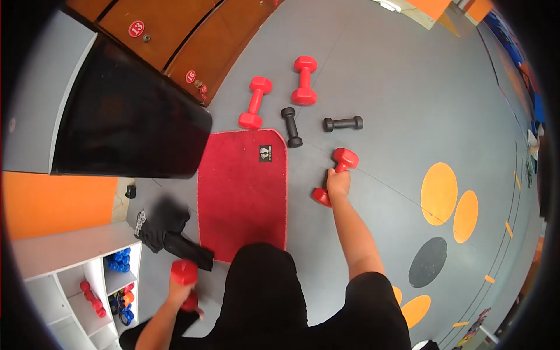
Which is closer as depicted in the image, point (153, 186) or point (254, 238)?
point (254, 238)

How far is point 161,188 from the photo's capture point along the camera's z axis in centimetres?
74.9

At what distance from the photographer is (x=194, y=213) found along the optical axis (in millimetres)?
710

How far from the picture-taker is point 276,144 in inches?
26.27

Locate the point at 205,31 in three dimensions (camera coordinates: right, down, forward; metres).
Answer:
(-0.258, -0.516, 0.440)

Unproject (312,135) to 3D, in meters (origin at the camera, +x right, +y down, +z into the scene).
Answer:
(0.135, -0.155, 0.670)

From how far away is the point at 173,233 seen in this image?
689 mm

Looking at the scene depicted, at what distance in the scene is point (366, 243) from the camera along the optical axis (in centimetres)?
34.3

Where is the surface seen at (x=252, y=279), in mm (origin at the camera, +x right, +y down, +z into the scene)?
(-61, 253, 387)

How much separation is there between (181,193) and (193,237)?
209mm

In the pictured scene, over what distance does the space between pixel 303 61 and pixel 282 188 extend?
1.672ft

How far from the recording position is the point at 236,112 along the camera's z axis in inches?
27.20

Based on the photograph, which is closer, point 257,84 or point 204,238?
point 257,84

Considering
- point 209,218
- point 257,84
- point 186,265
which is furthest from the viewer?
point 209,218

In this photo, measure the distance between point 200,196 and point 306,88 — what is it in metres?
0.60

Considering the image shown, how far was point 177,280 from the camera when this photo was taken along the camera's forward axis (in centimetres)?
38.9

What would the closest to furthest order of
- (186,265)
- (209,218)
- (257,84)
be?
(186,265) → (257,84) → (209,218)

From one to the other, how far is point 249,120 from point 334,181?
35.6 cm

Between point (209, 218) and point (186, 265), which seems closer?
point (186, 265)

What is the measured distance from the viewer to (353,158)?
57.1 cm

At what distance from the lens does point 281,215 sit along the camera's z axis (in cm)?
65.9

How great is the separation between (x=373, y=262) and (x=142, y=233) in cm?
95.2

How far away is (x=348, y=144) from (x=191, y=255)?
82.3 centimetres
